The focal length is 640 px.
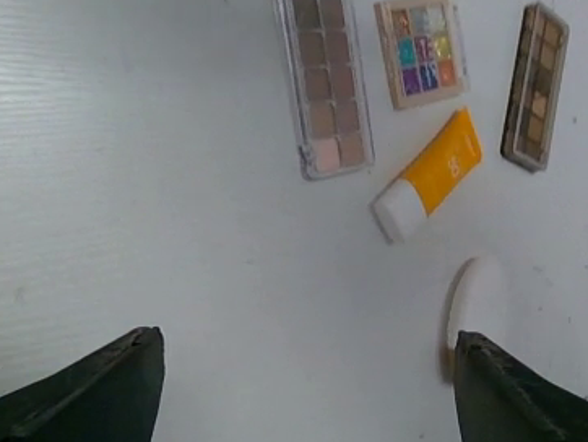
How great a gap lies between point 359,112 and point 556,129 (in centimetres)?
23.6

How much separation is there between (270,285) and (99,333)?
4.07 inches

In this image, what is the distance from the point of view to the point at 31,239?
0.299 meters

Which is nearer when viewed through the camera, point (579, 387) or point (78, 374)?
point (78, 374)

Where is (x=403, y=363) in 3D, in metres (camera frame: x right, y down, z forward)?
(0.078, 0.101, 0.445)

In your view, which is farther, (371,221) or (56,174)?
(371,221)

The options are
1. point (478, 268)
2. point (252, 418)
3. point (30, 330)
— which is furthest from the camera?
point (478, 268)

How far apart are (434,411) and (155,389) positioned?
36.8cm

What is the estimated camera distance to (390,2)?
1.417 feet

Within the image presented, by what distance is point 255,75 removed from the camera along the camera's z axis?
37.1 centimetres

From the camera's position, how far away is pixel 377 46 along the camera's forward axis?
0.428m

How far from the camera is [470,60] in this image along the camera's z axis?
0.484 metres

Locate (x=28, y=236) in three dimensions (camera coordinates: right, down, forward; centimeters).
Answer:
(-12.1, 0.7, 29.8)

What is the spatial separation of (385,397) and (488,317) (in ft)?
0.340

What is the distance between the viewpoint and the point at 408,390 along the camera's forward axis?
1.472ft

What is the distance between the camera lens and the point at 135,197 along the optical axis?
1.079ft

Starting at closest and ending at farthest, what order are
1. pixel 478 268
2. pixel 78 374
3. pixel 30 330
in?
pixel 78 374 → pixel 30 330 → pixel 478 268

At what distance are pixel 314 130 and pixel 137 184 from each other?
117 millimetres

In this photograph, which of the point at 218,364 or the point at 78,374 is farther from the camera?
the point at 218,364

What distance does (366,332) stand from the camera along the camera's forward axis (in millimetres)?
423

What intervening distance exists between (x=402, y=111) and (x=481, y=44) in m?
0.103

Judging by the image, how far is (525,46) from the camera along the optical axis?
1.708ft

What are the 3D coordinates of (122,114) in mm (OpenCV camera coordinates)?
(-84, -52, 325)
